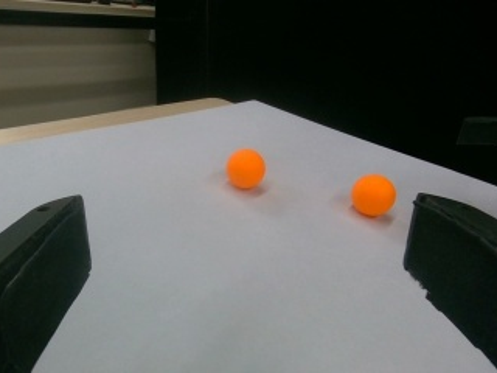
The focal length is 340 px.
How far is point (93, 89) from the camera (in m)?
1.598
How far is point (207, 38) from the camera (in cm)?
140.1
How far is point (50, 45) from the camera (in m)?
1.381
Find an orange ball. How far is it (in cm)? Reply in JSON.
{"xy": [373, 190], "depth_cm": 31.3}
